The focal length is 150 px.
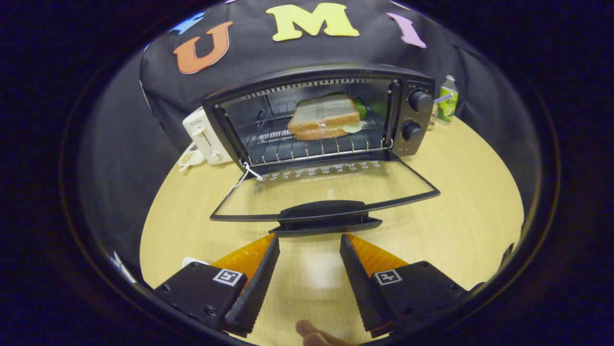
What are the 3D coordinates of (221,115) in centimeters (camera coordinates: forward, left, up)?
(17.8, 12.8, 9.8)

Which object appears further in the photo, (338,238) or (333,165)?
(333,165)

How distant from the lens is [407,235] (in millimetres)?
173

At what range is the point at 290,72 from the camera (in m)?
0.136

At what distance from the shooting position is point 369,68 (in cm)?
12.9

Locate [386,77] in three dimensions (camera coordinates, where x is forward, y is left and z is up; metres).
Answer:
(0.137, -0.094, 0.140)

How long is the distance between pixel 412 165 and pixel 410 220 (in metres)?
0.141

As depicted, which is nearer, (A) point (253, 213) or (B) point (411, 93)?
(B) point (411, 93)

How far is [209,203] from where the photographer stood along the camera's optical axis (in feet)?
0.851

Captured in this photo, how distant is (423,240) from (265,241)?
213 millimetres

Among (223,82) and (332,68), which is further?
(223,82)

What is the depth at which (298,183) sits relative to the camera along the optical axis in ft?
0.895

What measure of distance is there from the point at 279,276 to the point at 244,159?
220 mm

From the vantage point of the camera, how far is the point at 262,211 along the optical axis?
0.234 m

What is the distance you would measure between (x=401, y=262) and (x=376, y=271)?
0.90 inches

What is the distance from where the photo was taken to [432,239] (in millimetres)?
155

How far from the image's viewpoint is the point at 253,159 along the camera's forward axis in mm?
273

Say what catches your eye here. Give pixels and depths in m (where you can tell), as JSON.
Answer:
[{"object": "white toaster", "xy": [206, 137], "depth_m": 0.276}, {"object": "toaster oven", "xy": [326, 115]}, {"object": "wire rack", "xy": [311, 146]}, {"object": "bench", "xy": [470, 202]}, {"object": "door handle", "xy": [326, 216], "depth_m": 0.140}, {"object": "green bottle", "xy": [448, 104]}]
